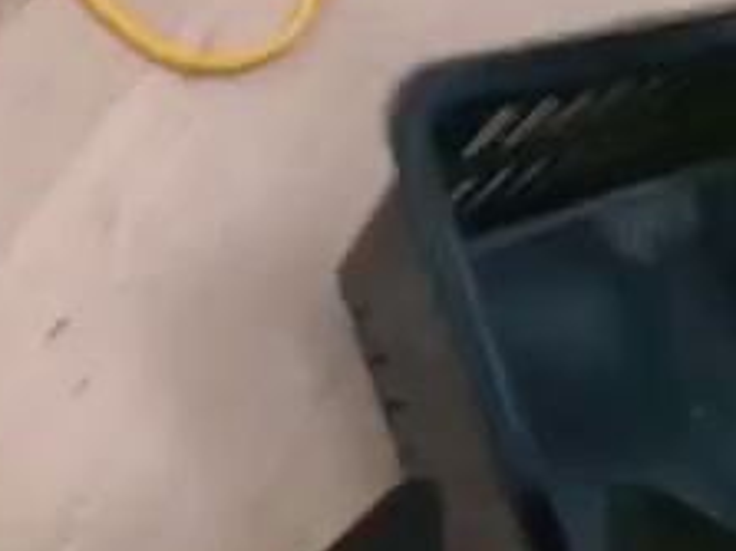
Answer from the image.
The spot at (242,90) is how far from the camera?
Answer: 172 millimeters.
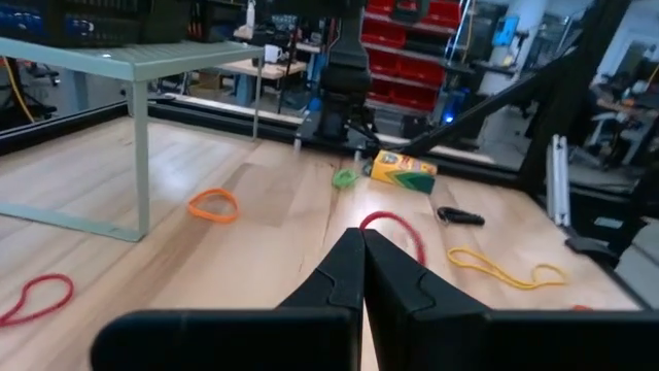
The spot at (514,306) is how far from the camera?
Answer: 307 millimeters.
